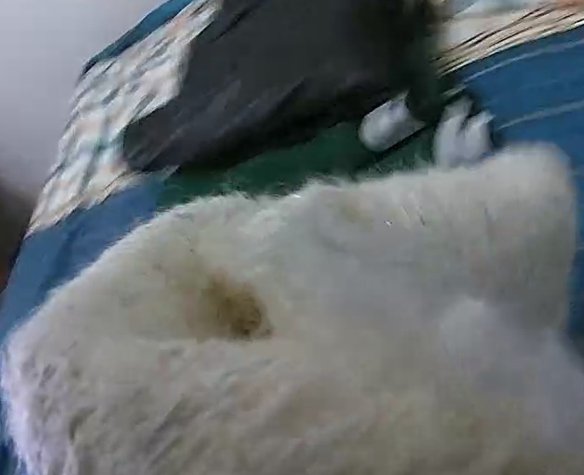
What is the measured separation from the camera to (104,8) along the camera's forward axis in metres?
1.23

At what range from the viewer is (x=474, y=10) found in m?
0.49

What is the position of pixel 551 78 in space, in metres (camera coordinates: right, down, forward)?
(0.229, -0.146, 0.411)

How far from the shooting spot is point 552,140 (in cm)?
38.2

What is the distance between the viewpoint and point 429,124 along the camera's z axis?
1.468 feet

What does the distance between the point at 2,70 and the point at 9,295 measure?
32.22 inches

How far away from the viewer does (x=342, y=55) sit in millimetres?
466

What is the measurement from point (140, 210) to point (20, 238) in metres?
1.76

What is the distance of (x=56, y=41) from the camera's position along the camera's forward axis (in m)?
1.32

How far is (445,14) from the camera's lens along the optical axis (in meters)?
0.52

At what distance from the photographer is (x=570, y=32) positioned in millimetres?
412

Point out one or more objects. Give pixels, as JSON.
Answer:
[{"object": "cream garment", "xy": [323, 426]}]

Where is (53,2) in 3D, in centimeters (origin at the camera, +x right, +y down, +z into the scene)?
(-60.9, -65.5, 120.4)
